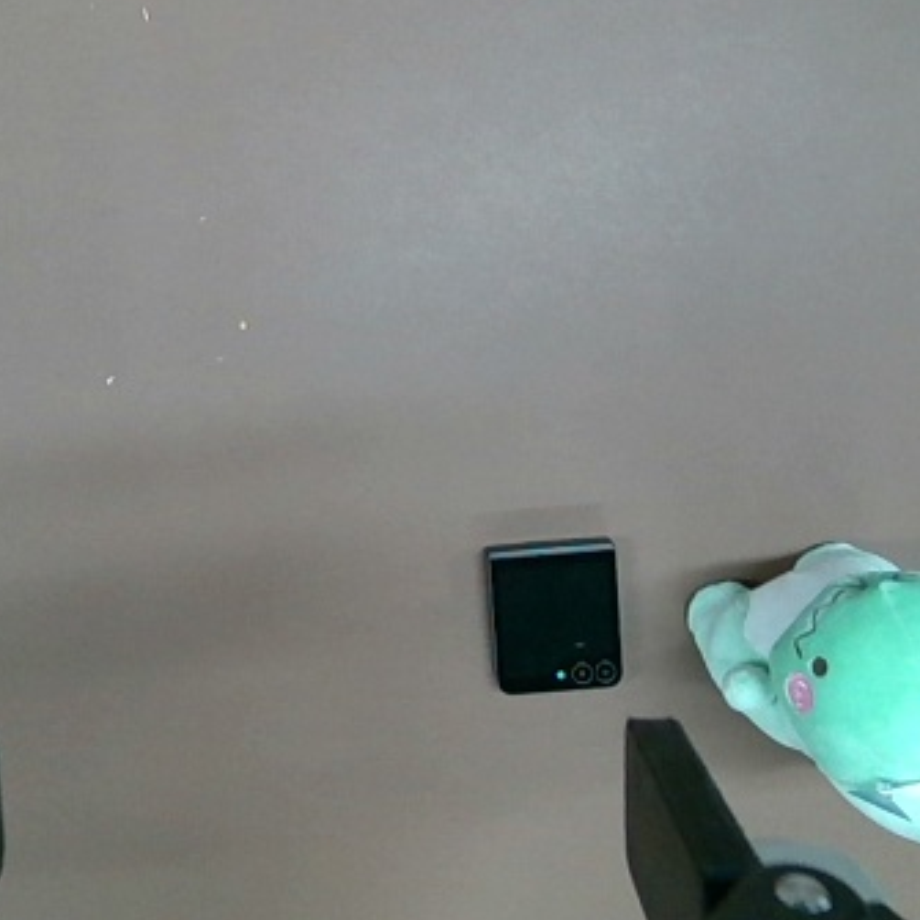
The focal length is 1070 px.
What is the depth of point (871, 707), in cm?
42.4
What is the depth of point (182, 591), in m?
0.604
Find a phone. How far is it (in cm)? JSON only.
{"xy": [556, 591], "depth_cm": 59.1}
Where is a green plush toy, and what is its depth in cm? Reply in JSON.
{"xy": [880, 668], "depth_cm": 42.8}
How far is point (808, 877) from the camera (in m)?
0.103
